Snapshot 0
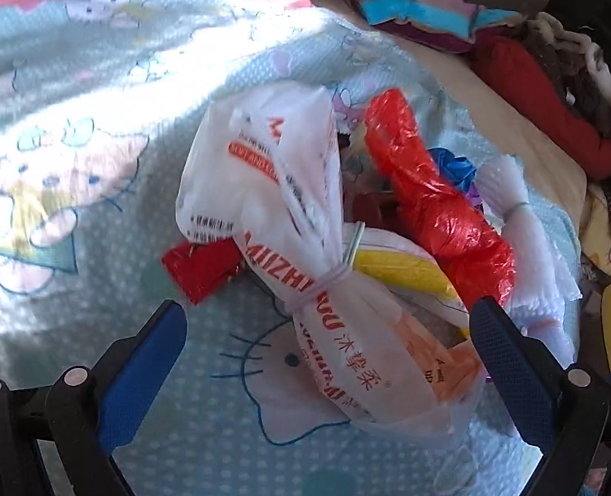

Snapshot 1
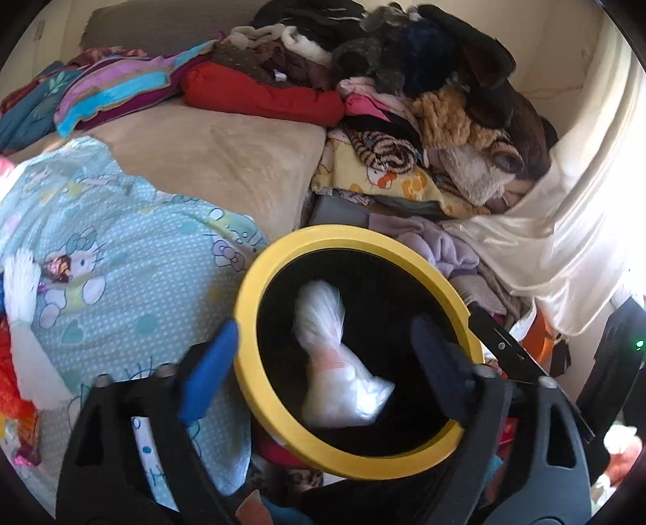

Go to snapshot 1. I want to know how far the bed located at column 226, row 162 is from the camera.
38.7 centimetres

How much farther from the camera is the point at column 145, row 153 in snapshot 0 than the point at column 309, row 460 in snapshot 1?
7.1 centimetres

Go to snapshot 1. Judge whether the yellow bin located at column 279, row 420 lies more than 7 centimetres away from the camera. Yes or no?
yes

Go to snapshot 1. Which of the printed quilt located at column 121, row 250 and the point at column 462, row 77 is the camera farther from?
the point at column 462, row 77

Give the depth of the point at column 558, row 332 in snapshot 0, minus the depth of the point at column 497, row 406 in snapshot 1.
13.0 centimetres

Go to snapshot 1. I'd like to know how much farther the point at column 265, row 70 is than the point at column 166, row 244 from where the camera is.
40.2 centimetres

